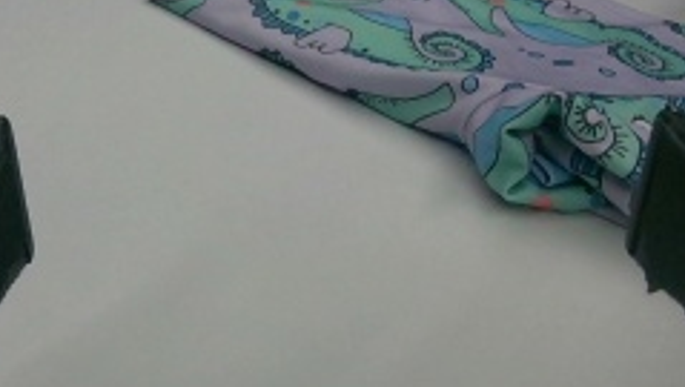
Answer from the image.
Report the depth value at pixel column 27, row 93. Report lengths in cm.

24.6

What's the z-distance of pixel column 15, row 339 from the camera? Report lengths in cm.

15.8

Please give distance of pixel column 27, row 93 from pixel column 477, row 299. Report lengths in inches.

7.6

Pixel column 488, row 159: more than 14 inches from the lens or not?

no

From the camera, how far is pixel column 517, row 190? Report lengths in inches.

8.4

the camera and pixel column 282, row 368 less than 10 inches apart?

yes

